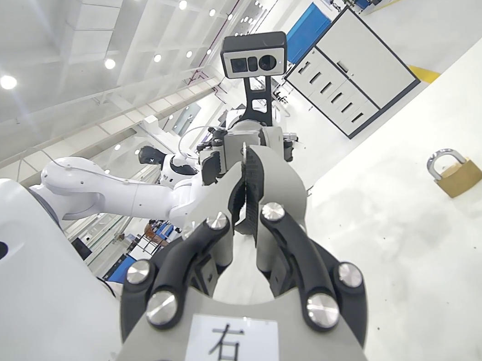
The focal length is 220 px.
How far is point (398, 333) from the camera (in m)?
0.215
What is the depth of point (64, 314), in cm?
29.7
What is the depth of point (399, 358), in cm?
19.7
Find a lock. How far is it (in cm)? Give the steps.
Position in the image: (454, 175)
Edges: (438, 185), (466, 158)
Apparent size = sqrt((466 - 438)^2 + (185 - 158)^2) = 39 px
True size ≈ 4.2 cm
Depth = focal length * true size / apparent size = 220 * 4.2 / 39 = 23.7 cm
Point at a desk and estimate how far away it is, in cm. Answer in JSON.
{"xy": [398, 250], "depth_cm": 28.0}
